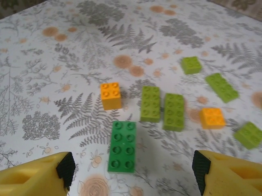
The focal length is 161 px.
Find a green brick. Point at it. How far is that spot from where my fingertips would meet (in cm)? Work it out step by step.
Where the fingertips would meet: pixel (134, 158), depth: about 9.3 cm
Green brick: pixel (123, 146), depth: about 19.7 cm
Forward = object depth - fingertip depth = 19.7 - 9.3 = 10.4 cm
Right of the fingertips: about -1.2 cm
Down from the fingertips: about 2.4 cm
Distance = sqrt(forward^2 + right^2 + down^2) = sqrt(10.4^2 + (-1.2)^2 + 2.4^2) = 10.7 cm
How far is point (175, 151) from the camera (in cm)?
25.1
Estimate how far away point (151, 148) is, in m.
0.253
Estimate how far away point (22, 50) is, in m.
0.368
